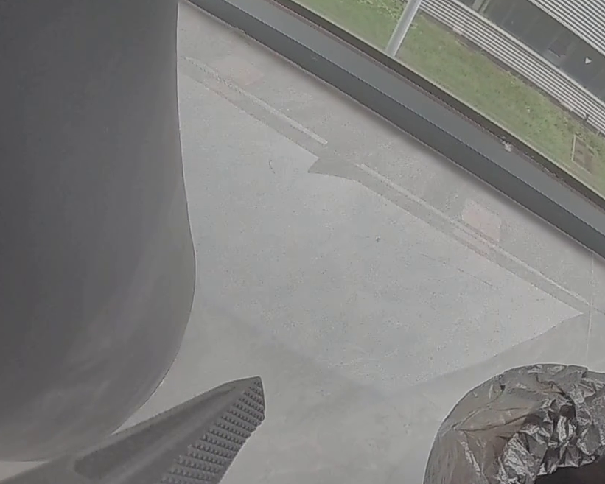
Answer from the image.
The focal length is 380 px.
Can you tell how far the point at (597, 39) is from the camera? Approx. 38.3 centimeters
the point at (539, 74) vs the point at (282, 440), which is further away The point at (539, 74)
Distance of the point at (452, 331) from the lens? Approx. 45.6 centimeters
